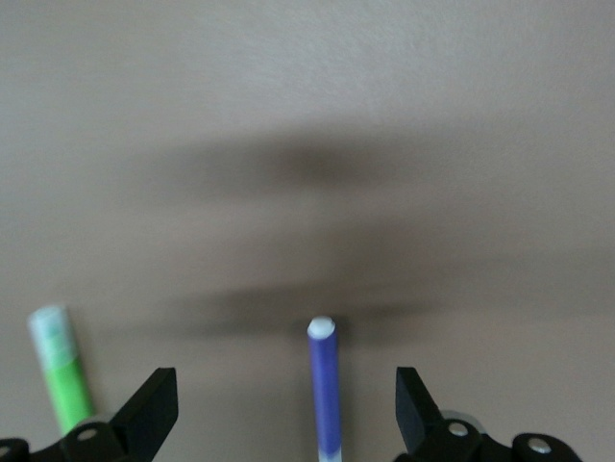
How far does the green pen located at (61, 378) lie from the point of view of this shot? Round it. 22 centimeters
Depth-wise, point (69, 167) or point (17, 305): which comes first? Point (69, 167)
The purple pen located at (325, 385): less than 30 centimeters from camera? Yes
Quick check: how far is the green pen located at (61, 378) from the purple pen located at (325, 385)? Round it. 16 centimeters
Of point (296, 99) and point (462, 411), which one is farther from the camera? Point (462, 411)
What's the 3D distance point (190, 136) to point (69, 167)? Round it. 7 centimeters
For this image, determine the depth of point (190, 136). Round it. 18 centimeters
How far is point (51, 165) from me, looking through this camera? Round it. 19 centimeters
